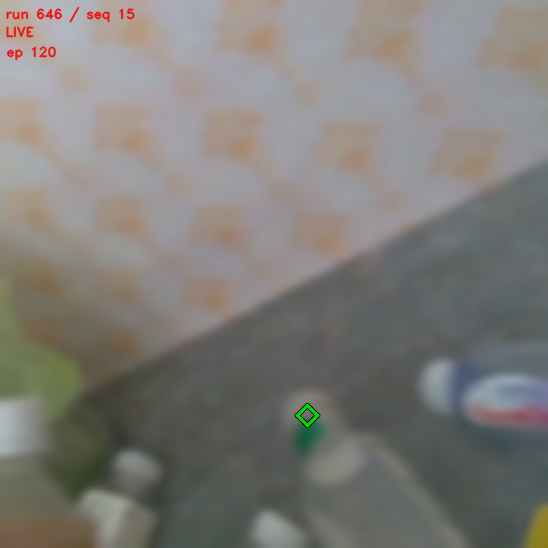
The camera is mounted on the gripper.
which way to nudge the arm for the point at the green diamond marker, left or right Right, no doubt.
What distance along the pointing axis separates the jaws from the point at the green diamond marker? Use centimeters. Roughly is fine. Around 28 centimeters forward.
